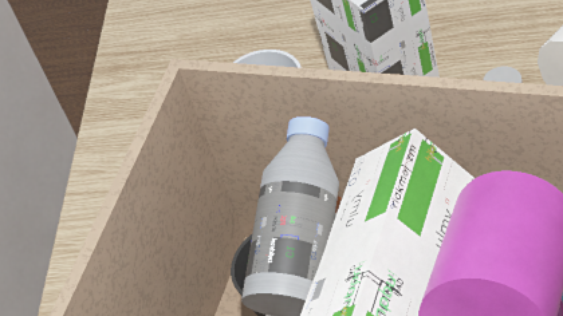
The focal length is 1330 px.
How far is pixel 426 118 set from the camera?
99.5cm

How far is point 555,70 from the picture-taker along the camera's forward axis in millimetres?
1100

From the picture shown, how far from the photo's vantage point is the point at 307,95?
1.017 m

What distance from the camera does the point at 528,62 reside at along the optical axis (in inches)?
49.79

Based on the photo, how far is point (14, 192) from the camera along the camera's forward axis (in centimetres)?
173.4

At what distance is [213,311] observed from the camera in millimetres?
1144

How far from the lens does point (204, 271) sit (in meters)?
1.118

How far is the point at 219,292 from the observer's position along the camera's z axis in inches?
45.34
